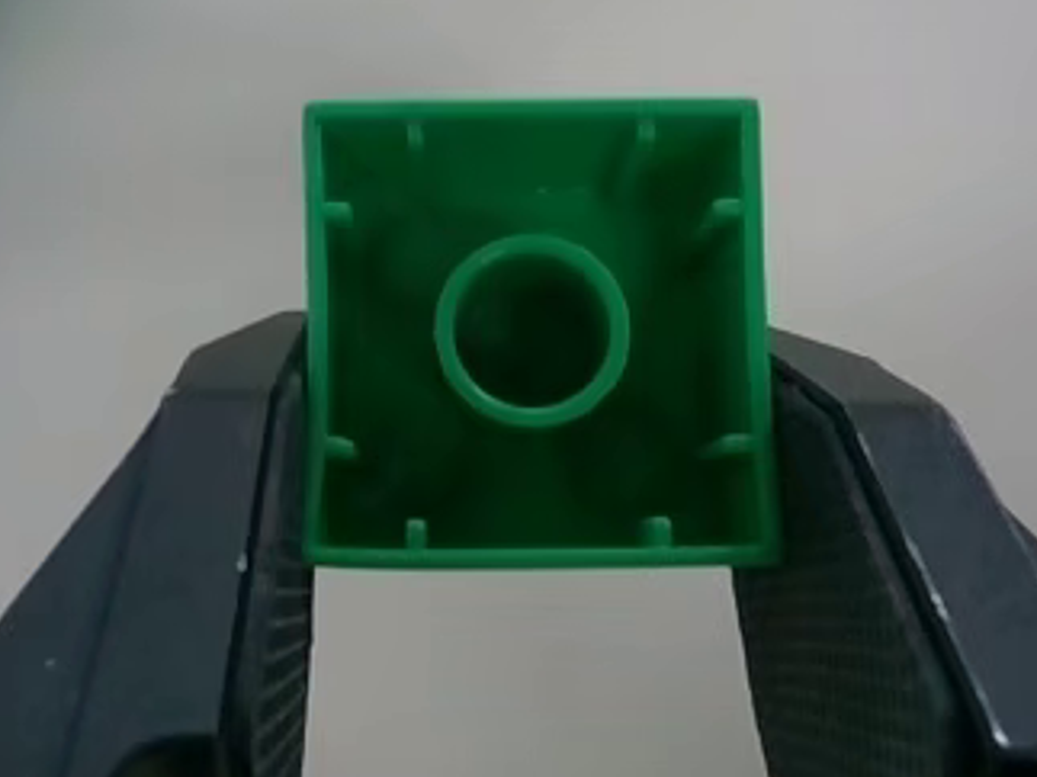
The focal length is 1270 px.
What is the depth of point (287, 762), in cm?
7.1
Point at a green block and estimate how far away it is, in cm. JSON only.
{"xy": [540, 377], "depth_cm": 8.9}
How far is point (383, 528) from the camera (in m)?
0.085
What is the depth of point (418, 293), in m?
0.089
